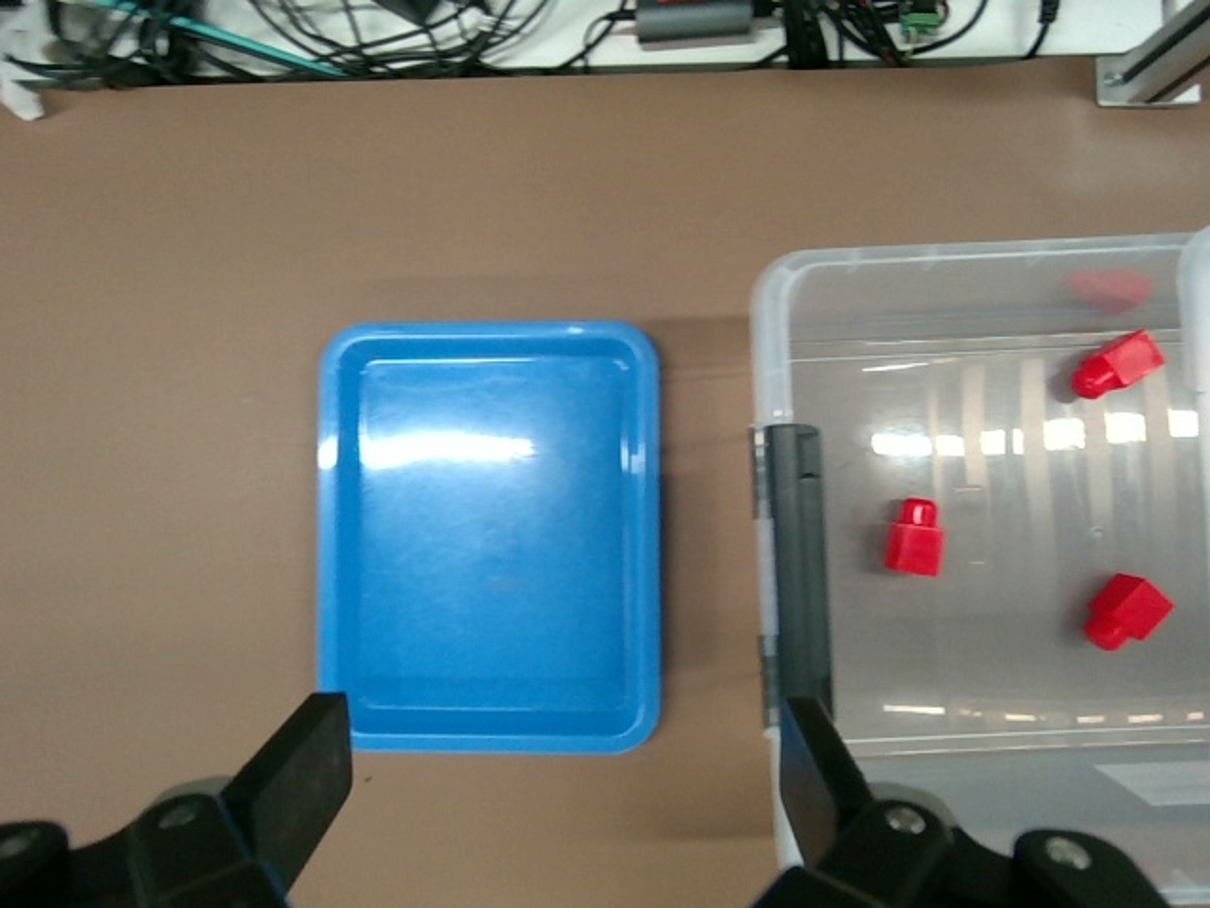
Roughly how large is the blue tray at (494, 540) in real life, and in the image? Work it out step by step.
Physical size ≈ 33.3 cm
Opposite edges: (488, 324), (488, 751)
Apparent size = 751 - 324 = 427 px
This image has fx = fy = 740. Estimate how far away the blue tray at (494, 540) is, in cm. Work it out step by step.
Depth = focal length · physical size / apparent size = 740 · 33.3 / 427 = 57.7 cm
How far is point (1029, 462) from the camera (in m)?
0.586
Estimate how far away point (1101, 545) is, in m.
0.583
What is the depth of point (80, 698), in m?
0.597
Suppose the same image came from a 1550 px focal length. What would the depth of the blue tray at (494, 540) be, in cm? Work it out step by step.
Depth = focal length · physical size / apparent size = 1550 · 33.3 / 427 = 120.9 cm
